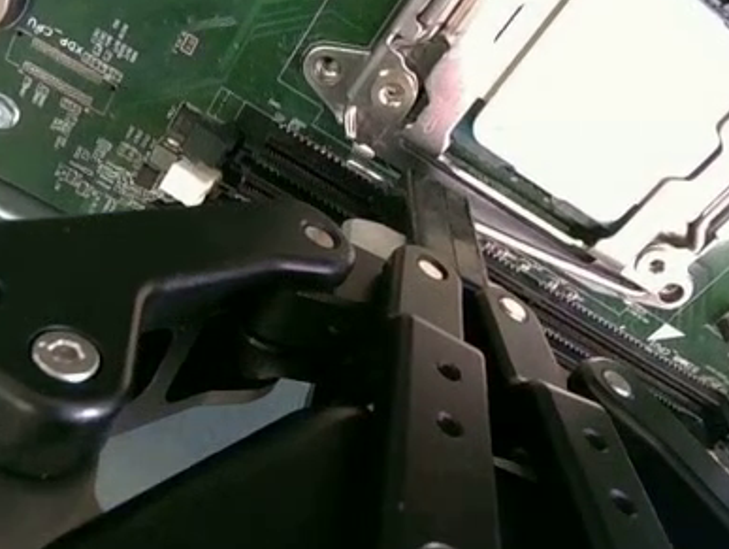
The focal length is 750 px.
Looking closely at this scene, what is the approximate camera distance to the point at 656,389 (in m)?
0.185

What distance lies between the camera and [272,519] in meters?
0.070

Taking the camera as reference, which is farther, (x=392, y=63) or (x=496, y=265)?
(x=496, y=265)

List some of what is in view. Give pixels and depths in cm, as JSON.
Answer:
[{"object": "metal retention bracket", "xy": [390, 63], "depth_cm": 14.0}, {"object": "cpu", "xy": [626, 82], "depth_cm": 13.7}]

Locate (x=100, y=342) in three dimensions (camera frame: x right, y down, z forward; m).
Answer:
(-0.027, 0.007, 0.075)

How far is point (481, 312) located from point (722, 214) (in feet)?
0.226

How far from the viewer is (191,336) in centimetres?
10.1

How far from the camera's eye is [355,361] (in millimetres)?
109

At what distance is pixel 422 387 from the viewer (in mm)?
86

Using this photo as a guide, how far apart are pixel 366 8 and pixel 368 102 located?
0.057ft

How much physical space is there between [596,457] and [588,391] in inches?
1.00

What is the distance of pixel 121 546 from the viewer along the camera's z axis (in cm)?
6.1

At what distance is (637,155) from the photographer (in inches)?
5.75

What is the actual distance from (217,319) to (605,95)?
83 mm

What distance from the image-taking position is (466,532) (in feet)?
0.224

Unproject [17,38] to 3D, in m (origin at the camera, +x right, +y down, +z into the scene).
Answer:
(-0.069, -0.047, 0.147)

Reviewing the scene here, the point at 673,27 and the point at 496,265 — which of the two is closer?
the point at 673,27

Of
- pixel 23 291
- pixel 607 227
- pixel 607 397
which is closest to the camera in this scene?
pixel 23 291
